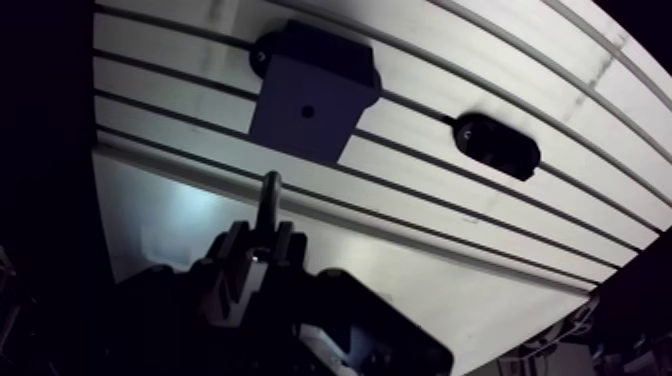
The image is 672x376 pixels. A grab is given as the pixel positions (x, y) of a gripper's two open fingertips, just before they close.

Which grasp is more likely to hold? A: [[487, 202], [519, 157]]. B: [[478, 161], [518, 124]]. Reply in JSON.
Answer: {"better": "B", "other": "finger_hits_object"}

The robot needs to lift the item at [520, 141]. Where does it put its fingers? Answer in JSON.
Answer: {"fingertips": [[489, 170], [518, 120]]}

